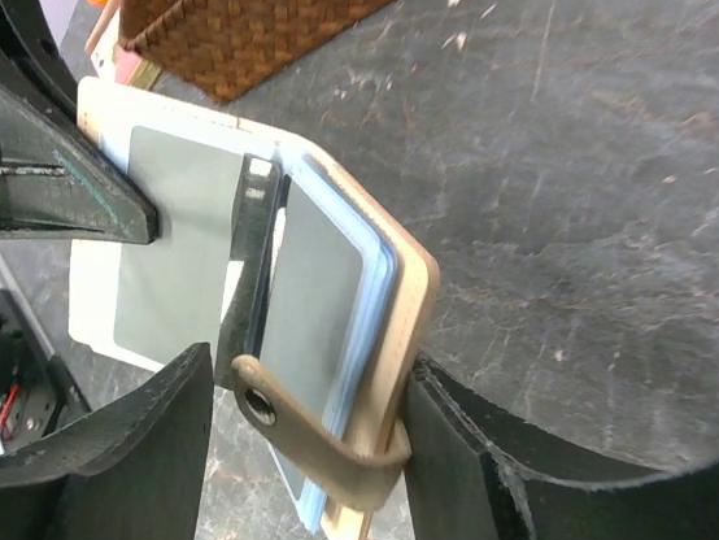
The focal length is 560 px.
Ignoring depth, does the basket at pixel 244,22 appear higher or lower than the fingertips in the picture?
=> In the picture, the basket at pixel 244,22 appears higher than the fingertips.
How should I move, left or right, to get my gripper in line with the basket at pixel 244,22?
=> I'd say left.
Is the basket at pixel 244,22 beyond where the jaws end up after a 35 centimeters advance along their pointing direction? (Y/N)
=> N
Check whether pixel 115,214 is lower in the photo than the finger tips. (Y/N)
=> N.
